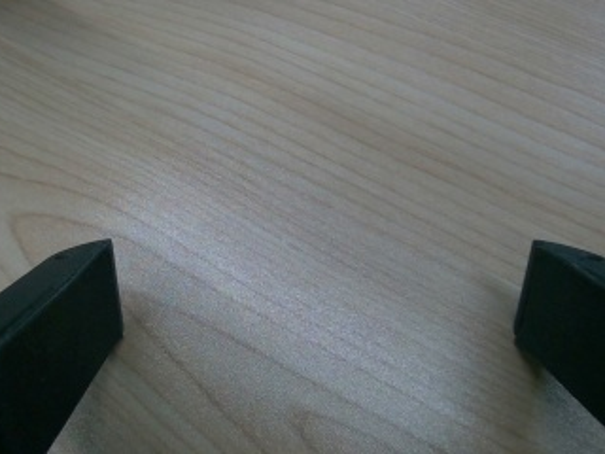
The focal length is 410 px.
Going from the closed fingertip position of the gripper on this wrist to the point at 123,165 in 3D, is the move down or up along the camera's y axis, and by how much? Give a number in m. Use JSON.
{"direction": "up", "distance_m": 0.026}

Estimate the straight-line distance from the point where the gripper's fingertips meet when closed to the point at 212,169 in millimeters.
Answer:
38

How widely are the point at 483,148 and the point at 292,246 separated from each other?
64mm

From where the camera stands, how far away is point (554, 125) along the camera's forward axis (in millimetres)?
128

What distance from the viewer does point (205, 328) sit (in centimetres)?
9.6

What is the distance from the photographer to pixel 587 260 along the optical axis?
0.253 ft

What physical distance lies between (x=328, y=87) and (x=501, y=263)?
0.07 meters

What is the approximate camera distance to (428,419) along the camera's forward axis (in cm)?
8.9

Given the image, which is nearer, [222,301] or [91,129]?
[222,301]

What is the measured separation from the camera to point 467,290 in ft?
0.34

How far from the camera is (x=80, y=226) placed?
106mm

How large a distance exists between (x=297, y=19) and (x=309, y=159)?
0.197 feet

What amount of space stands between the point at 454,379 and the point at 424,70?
0.312ft

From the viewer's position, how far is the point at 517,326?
0.10 metres

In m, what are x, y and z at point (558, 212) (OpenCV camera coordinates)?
(0.069, -0.004, 0.114)

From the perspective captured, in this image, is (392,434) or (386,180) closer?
(392,434)

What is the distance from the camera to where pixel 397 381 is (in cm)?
9.3

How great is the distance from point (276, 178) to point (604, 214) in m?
0.09

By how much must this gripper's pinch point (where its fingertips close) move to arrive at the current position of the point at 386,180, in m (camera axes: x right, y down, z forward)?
(0.021, -0.021, 0.003)

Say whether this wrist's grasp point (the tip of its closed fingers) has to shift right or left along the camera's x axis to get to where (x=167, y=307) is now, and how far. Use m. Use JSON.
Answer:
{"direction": "left", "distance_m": 0.035}

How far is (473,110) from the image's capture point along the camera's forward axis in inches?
5.07

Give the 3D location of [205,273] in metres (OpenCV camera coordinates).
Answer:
(-0.024, 0.012, 0.102)

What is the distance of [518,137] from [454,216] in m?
0.04

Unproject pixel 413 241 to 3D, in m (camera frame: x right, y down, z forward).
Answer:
(0.028, 0.004, 0.108)
